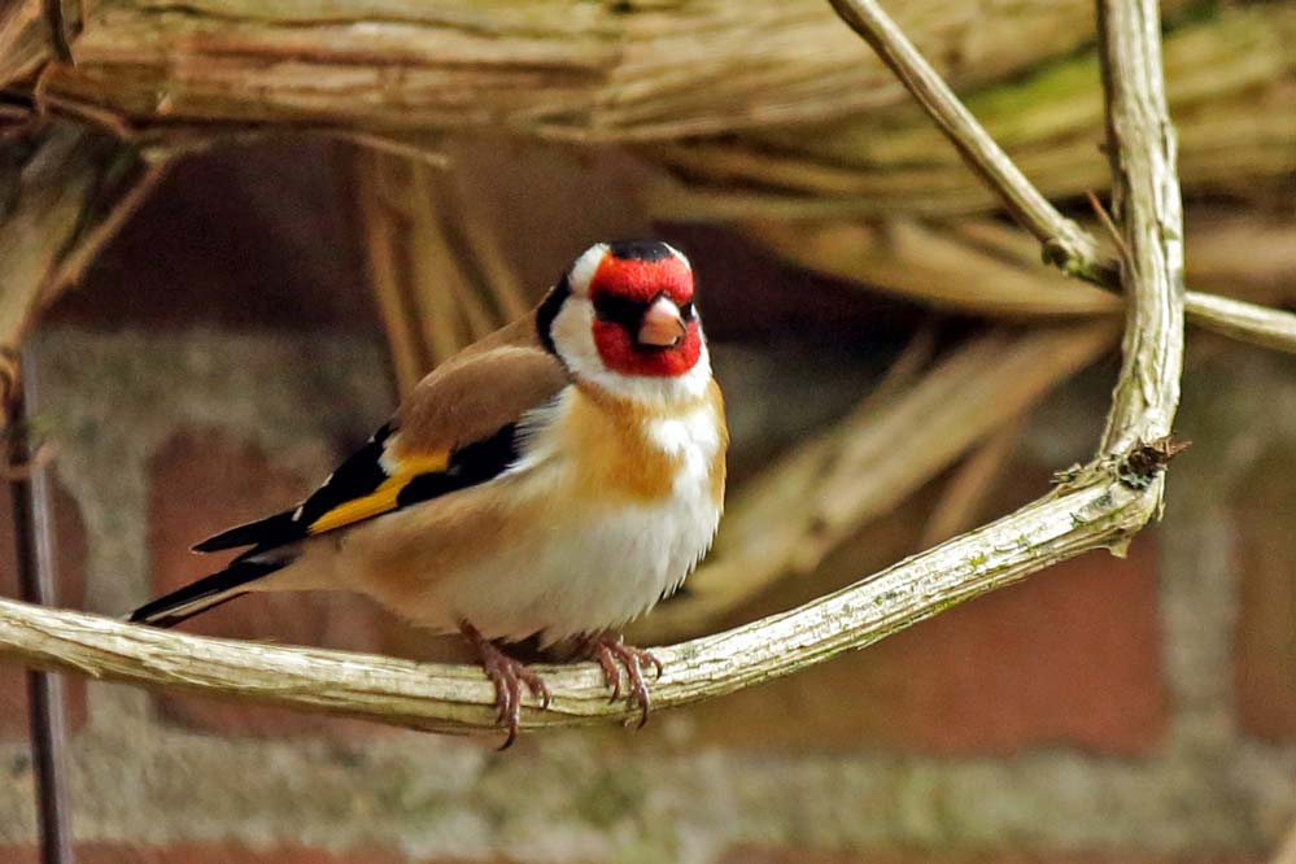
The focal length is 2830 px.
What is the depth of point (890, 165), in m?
0.540
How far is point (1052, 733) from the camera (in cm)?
57.6
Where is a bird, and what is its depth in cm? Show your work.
Pixel: (523, 484)
Edges: (149, 624), (710, 365)
Span in pixels = sqrt((710 - 149)^2 + (624 - 365)^2) = 618 px
Physical span ≈ 10.0 cm
Distance from the camera = focal length * physical span / span in pixels = 2830 * 10.0 / 618 = 45.8 cm
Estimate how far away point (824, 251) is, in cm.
54.6
